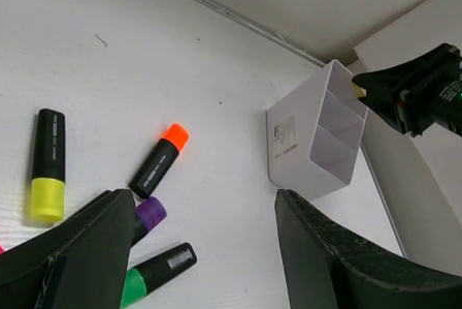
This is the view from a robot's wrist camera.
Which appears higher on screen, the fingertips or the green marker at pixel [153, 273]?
the fingertips
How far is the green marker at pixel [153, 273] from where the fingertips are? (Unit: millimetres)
235 mm
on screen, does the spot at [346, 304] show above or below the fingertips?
below
